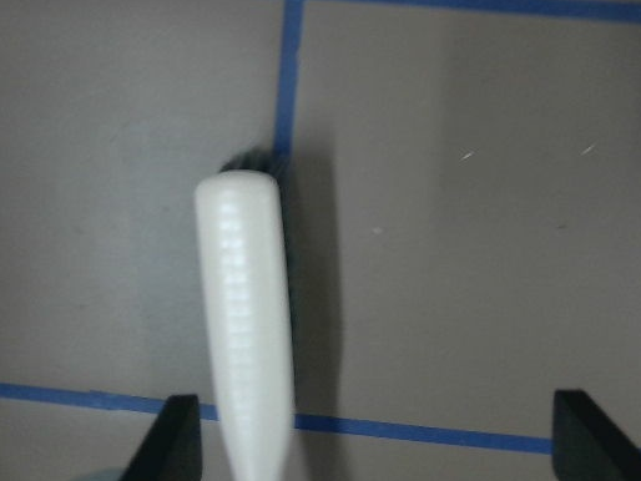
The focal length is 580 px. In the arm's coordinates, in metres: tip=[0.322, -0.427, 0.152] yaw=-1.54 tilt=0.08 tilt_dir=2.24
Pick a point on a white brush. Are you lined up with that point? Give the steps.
White brush: pixel (238, 209)
Where the gripper would land: (372, 261)
Offset right in the image ≈ -0.059 m
Offset up in the image ≈ 0.040 m
Image right, in the arm's axes = (cos(yaw), sin(yaw)) = (cos(-1.54), sin(-1.54)) = (0.031, -1.000)
Image up, in the arm's axes = (-sin(yaw), cos(yaw)) = (1.000, 0.031)
Move = offset right × image right + offset up × image up = -0.059 × (0.031, -1.000) + 0.040 × (1.000, 0.031) = (0.038, 0.060) m
Goal = tip + move = (0.322, -0.427) + (0.038, 0.060) = (0.360, -0.367) m
Length of the move = √(0.038² + 0.060²) = 0.071 m
Lined up (within 0.02 m)? 0.071 ≥ 0.02, so no
